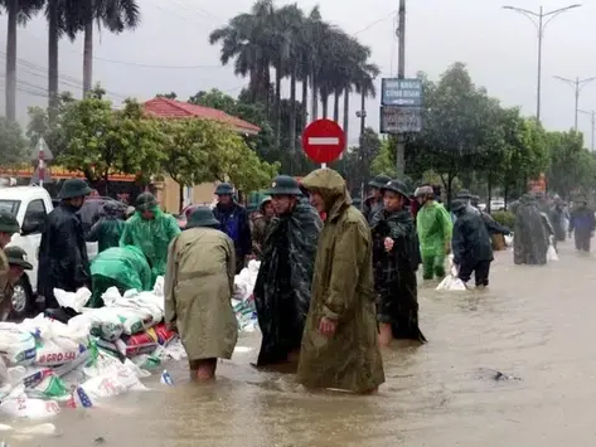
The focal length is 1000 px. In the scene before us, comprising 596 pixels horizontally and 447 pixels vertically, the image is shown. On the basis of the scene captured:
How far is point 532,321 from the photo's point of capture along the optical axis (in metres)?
12.2

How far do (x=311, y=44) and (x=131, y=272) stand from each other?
56.2 m

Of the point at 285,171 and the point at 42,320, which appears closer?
the point at 42,320

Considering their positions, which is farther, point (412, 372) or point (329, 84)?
point (329, 84)

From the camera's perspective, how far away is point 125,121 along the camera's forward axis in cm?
2949

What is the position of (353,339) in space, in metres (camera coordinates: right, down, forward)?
(0.40, 0.84, 7.26)

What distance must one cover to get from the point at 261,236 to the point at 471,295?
3.52 m

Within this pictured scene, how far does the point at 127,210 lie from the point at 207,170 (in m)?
23.4

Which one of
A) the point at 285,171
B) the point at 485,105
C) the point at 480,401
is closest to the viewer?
the point at 480,401

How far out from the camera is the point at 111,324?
7937mm

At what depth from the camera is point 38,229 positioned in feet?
38.5

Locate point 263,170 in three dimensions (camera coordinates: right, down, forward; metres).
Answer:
(-1.63, -2.53, 47.60)

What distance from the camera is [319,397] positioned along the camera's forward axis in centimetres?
730

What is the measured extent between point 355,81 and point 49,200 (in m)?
59.0

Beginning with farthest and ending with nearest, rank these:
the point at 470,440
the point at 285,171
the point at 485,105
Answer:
the point at 285,171 → the point at 485,105 → the point at 470,440

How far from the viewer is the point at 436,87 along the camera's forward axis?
31.4m

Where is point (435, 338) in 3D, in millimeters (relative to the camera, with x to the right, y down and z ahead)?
(1469, 1227, 10675)

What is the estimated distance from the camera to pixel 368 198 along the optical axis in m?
15.5

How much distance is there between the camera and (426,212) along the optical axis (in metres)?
14.3

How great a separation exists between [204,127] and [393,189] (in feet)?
92.3

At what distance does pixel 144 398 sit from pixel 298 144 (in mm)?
59009

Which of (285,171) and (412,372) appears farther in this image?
(285,171)

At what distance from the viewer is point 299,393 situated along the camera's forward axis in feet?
24.5
